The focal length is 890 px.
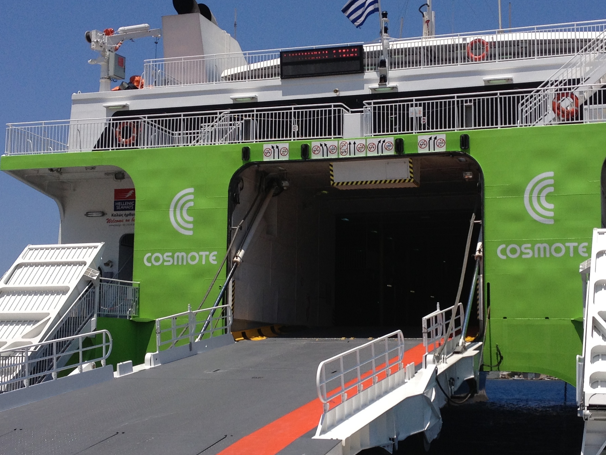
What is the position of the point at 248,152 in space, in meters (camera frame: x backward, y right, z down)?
(-18.67, -1.14, -1.57)

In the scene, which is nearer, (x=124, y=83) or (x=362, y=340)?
(x=362, y=340)

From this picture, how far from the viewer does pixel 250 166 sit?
19.5 meters

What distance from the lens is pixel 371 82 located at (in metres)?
20.9

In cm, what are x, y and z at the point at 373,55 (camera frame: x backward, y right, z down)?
(-2303, 185, -448)

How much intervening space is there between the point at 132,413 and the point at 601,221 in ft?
30.5

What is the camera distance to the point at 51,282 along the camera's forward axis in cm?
1684

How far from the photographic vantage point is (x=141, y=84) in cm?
2338

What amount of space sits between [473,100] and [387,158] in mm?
2801

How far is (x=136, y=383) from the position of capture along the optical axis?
47.1 ft

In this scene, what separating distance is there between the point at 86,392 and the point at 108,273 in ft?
25.0

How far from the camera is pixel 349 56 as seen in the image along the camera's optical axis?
20.9 meters

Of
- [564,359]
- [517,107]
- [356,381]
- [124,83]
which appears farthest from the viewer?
[124,83]

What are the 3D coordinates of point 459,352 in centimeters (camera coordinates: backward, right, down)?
(-1533, 274, 219)

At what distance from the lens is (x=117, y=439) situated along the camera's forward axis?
36.2 ft

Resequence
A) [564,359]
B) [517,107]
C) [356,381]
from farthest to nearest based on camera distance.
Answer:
1. [517,107]
2. [564,359]
3. [356,381]

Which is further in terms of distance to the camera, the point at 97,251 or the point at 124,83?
the point at 124,83

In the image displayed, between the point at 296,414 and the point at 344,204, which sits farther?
the point at 344,204

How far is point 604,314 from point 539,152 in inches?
200

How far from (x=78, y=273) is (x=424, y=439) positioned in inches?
295

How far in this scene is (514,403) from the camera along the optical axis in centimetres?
4054

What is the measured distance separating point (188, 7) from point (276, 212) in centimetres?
731

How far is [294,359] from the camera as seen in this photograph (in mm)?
15974
